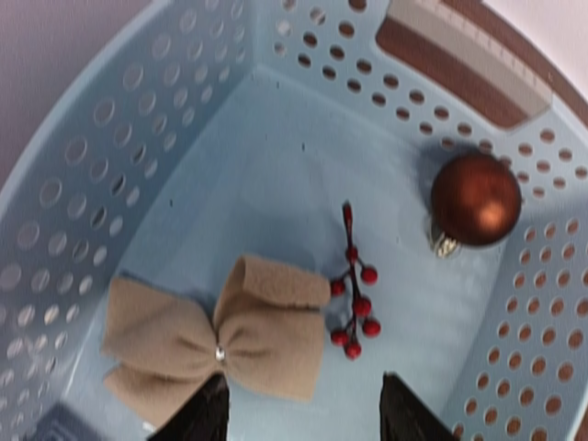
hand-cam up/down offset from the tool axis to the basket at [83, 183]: Up 0.07 meters
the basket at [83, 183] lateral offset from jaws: Left 0.07 meters
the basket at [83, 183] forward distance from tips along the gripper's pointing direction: 0.02 meters
